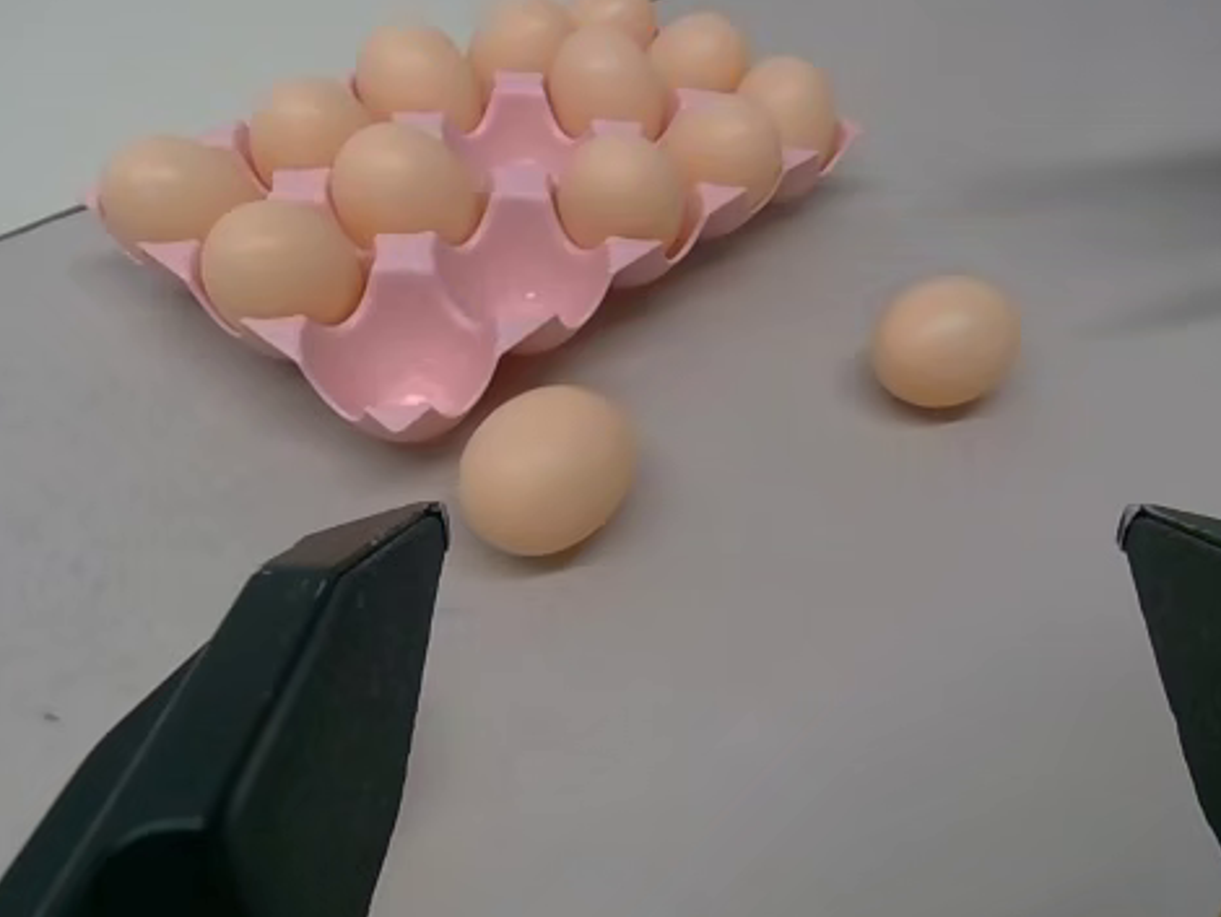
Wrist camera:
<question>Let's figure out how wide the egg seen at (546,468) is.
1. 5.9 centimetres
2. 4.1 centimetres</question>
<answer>2</answer>
